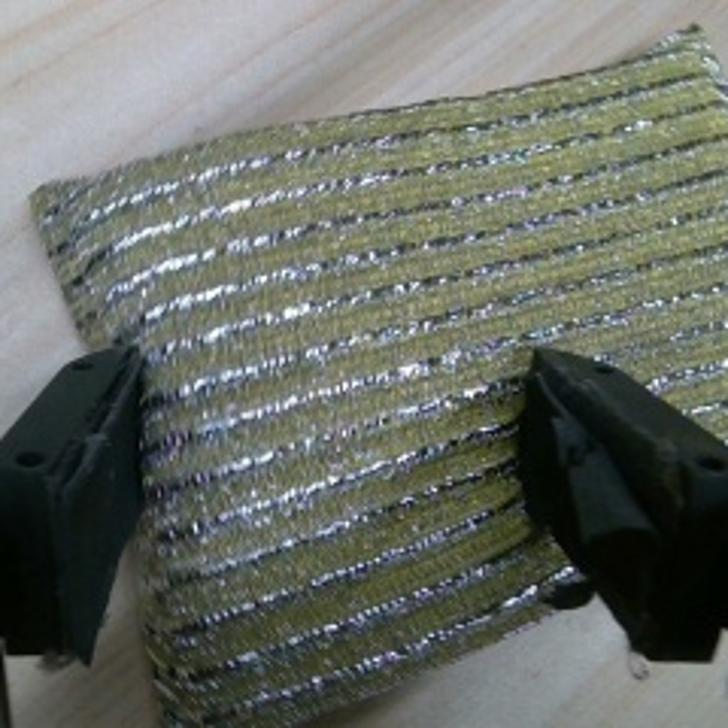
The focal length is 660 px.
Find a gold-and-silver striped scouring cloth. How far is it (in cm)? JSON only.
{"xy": [335, 265], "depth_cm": 11.2}
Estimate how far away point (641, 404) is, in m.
0.077
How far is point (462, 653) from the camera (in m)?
0.103
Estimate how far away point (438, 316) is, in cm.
11.1
